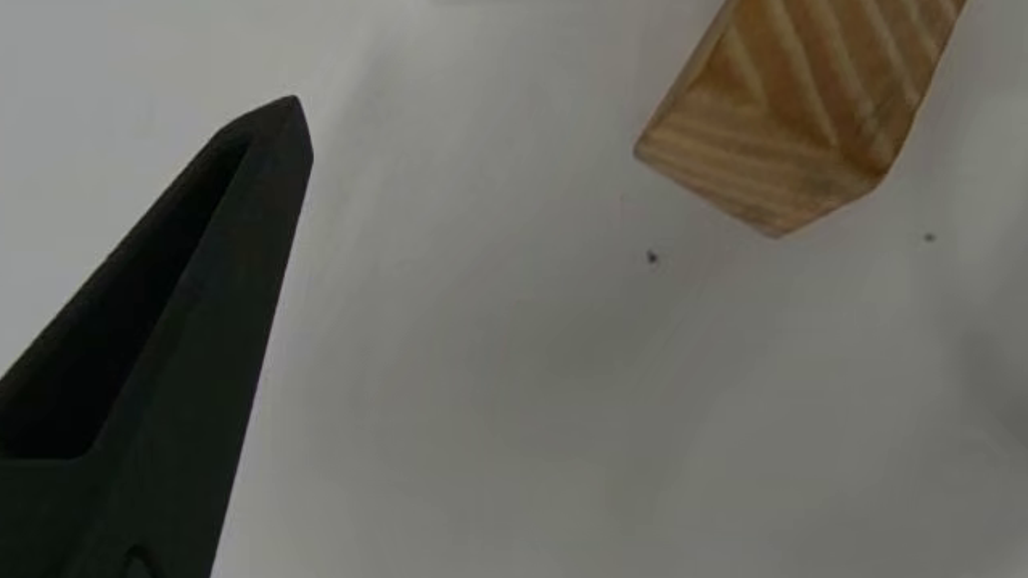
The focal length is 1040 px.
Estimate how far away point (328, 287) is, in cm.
16.5
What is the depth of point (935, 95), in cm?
13.8
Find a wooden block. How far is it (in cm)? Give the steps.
Pixel: (784, 118)
Opposite edges: (725, 2), (912, 119)
Apparent size = sqrt((912 - 725)**2 + (119 - 2)**2) = 221 px
Actual size ~ 2.6 cm
Depth = focal length * actual size / apparent size = 1040 * 2.6 / 221 = 12.2 cm
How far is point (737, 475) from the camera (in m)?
0.168
